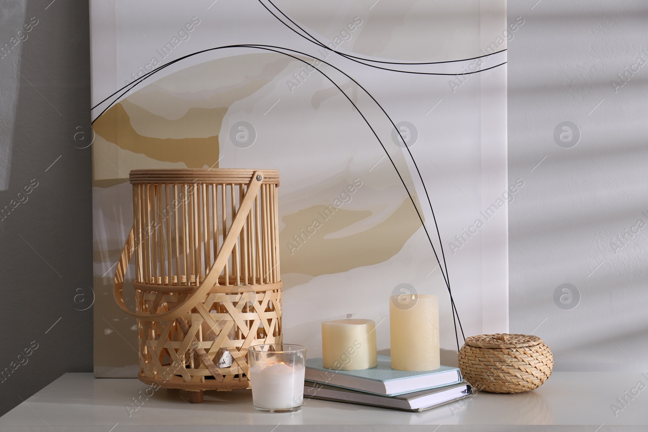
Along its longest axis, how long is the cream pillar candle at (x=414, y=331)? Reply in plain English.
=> Probably 94 mm.
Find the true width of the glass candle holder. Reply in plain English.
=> 63 mm or so.
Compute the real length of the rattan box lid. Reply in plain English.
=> I'd put the rattan box lid at 97 mm.
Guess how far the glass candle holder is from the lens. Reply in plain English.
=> Its depth is about 903 mm.
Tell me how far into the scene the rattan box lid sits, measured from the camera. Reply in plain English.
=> Roughly 998 mm from the viewpoint.
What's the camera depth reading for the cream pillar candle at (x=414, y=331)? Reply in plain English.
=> Around 963 mm.
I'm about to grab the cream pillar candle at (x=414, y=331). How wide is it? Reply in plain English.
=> The cream pillar candle at (x=414, y=331): about 59 mm.
